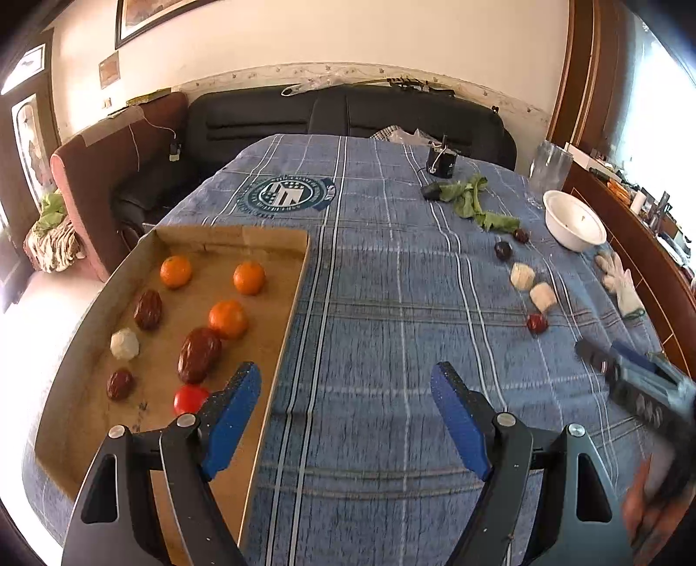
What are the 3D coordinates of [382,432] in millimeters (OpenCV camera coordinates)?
(25, 99, 171)

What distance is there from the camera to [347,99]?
1052 millimetres

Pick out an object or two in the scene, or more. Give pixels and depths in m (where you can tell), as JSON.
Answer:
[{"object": "dark sofa", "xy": [348, 118], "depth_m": 1.088}, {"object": "red date", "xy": [537, 323], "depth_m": 0.231}, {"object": "dark plum", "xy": [503, 250], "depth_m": 0.298}, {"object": "red tomato", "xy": [189, 399], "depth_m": 0.147}, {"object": "glove", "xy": [620, 279]}, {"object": "cardboard tray", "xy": [300, 270]}]

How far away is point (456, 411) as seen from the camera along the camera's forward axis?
3.24 inches

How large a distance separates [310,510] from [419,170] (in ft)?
1.811

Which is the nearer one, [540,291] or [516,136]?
[540,291]

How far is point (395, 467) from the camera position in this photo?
153mm

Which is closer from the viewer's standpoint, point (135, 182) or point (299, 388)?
point (299, 388)

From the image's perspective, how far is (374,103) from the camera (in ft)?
3.443

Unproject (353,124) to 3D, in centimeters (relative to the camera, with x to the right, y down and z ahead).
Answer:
(3.1, -80.5, 110.0)

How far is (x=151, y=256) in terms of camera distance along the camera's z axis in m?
0.255

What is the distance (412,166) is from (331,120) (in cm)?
85.1

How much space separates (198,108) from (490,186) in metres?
1.581

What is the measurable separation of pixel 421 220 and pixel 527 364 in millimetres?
236

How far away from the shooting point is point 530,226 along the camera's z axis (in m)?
0.383

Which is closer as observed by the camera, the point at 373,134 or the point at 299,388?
the point at 299,388

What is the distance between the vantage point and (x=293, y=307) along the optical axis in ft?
0.642

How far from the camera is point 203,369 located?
17.2 cm
